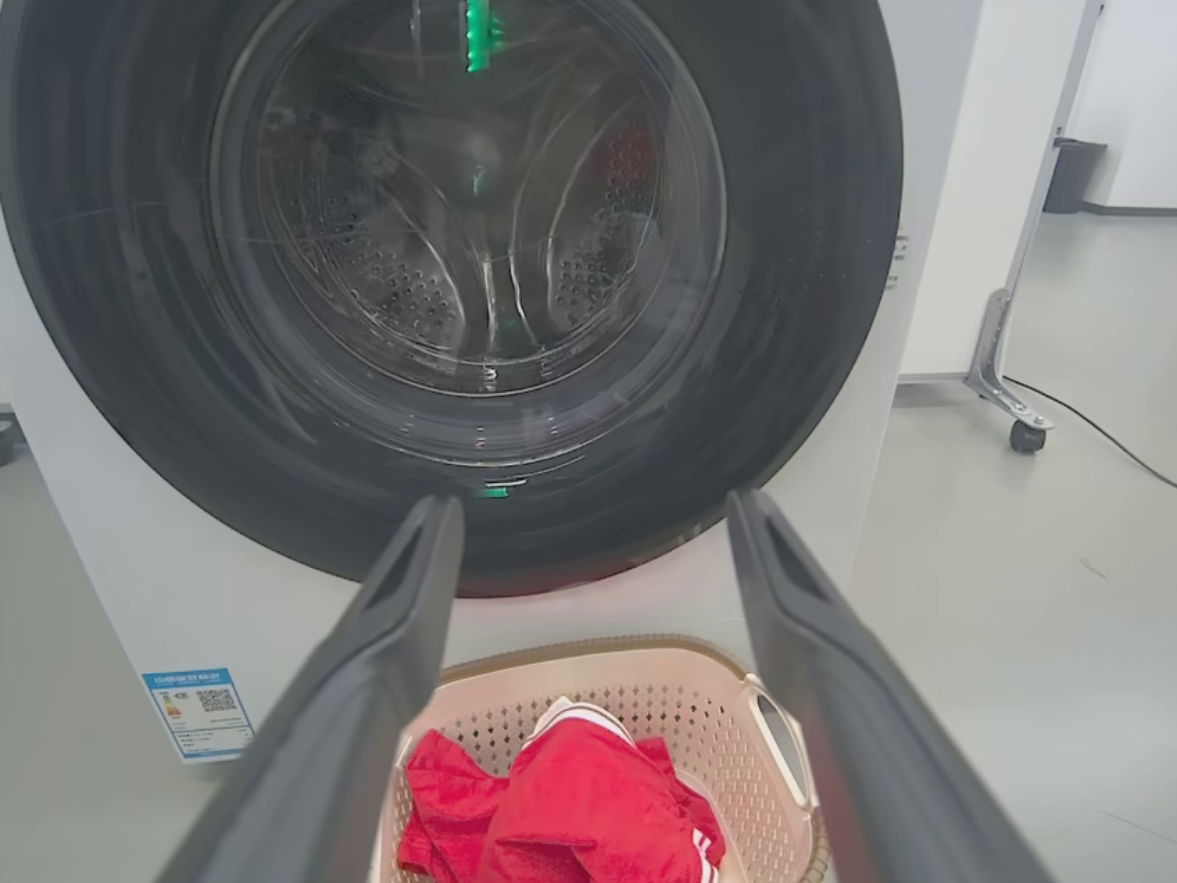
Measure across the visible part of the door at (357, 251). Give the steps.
Physical size ≈ 45.3 cm
Edge pixels: (15, 251), (891, 251)
Size in the image = 891 − 15 = 876 px
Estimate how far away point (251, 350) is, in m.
0.403
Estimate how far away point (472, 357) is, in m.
0.465
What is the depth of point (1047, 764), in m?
0.598
